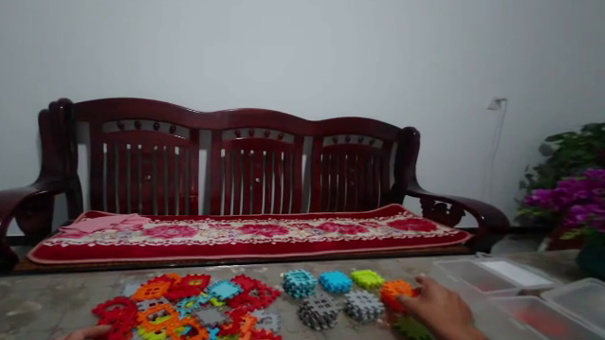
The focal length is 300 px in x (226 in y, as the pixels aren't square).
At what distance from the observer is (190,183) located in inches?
51.64

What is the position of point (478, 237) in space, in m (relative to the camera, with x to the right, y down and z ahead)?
(0.688, 0.365, 1.230)

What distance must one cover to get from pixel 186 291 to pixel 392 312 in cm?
37.3

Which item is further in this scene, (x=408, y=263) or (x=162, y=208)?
(x=162, y=208)

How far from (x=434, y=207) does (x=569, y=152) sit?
1.233 m

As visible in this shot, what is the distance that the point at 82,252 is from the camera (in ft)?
2.569

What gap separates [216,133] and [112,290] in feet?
3.355

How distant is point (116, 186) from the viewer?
1.204 meters

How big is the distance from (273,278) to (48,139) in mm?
1172

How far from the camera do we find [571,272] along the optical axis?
2.763 ft

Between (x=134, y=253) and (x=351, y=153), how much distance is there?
1.192 meters

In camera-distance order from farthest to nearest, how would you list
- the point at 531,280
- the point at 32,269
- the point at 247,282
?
1. the point at 32,269
2. the point at 531,280
3. the point at 247,282

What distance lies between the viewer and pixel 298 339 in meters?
0.416

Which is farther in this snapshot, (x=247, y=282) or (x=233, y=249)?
(x=233, y=249)

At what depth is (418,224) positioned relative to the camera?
4.890ft

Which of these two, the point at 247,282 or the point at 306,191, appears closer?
the point at 247,282

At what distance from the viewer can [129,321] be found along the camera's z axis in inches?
14.97

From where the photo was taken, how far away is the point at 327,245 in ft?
3.391

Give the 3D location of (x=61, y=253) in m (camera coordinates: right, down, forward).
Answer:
(-0.707, 0.323, 0.763)

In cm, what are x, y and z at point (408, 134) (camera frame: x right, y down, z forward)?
(55.0, -23.2, 172.0)

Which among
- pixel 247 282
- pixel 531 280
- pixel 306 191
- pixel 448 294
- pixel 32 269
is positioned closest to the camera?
pixel 448 294

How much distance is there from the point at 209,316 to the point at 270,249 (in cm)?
54.7

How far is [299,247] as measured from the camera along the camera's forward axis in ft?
3.234
